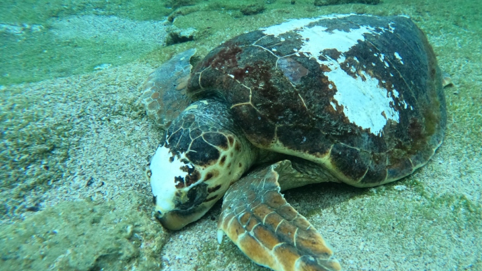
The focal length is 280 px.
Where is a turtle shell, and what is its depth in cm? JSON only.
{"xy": [332, 93], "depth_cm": 66.1}
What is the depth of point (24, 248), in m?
0.49
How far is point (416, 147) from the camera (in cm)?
73.8
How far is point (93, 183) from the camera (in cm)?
65.3
